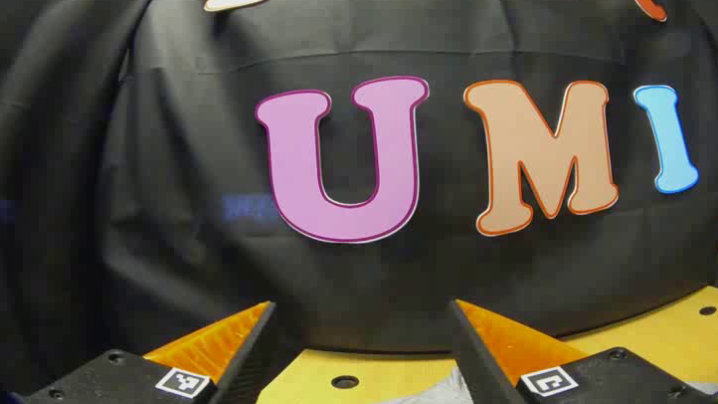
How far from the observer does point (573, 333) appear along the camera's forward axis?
21.02 inches

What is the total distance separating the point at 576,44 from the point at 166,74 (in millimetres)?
954

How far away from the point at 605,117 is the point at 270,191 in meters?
0.714

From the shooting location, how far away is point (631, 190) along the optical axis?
0.475 m

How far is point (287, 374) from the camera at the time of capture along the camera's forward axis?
534mm

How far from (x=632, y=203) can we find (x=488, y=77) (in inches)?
16.97

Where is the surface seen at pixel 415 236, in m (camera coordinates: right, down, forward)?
(0.106, 0.076, 0.596)

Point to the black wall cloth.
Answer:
(57, 130)

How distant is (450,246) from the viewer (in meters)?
0.597

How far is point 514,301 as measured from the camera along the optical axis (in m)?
0.582

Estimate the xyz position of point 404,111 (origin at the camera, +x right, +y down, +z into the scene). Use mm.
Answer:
(83, -186, 557)

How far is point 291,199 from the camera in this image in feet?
1.968

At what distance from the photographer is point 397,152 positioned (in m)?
0.568

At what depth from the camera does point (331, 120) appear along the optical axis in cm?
58.2

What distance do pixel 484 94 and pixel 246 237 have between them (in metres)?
0.570
